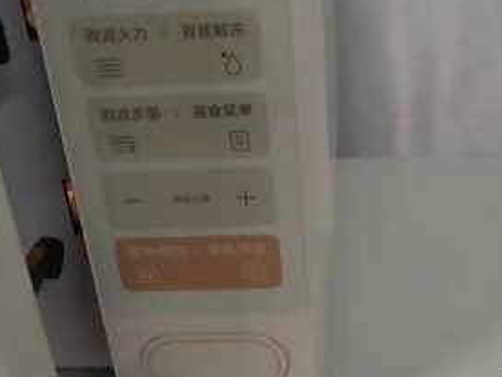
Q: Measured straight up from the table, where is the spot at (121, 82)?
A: about 15.7 centimetres
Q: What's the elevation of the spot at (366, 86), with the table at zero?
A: about 2.7 centimetres
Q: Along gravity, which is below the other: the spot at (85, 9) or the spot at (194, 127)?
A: the spot at (194, 127)
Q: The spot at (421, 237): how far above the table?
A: about 0.0 centimetres
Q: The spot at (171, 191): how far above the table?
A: about 11.8 centimetres
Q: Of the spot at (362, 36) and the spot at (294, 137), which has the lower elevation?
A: the spot at (362, 36)
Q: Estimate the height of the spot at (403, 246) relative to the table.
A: about 0.0 centimetres
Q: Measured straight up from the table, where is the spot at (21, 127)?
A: about 14.0 centimetres
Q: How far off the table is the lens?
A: about 23.3 centimetres
